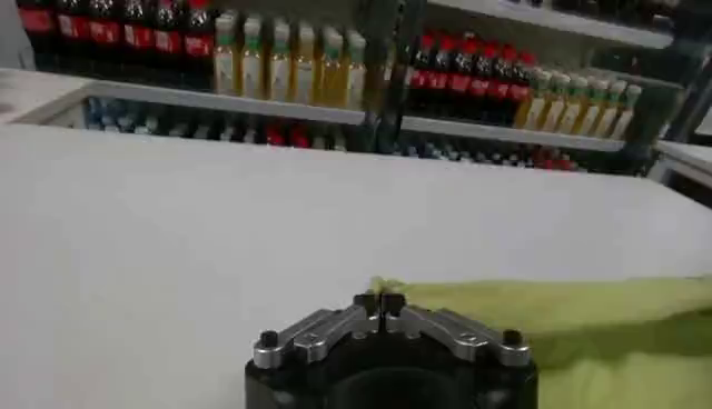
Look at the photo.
The depth of the point at <246, 269> is 33.2 cm.
Along the camera's viewing axis, the point at <307, 91> is 105.3 cm out.
The straight-line distance between the point at <246, 269> and the point at <65, 27> is 94.5 cm.
The image puts the point at <32, 290> at a depth of 27.1 cm.
Looking at the point at <128, 110> and the point at <65, 27>, the camera sits closer to the point at <65, 27>.
Looking through the camera, the point at <665, 221> is about 61.8 cm away.
From the lens, the point at <327, 165> is about 56.2 cm away.
The point at <307, 91> and the point at <665, 221> are 87.3 cm apart.
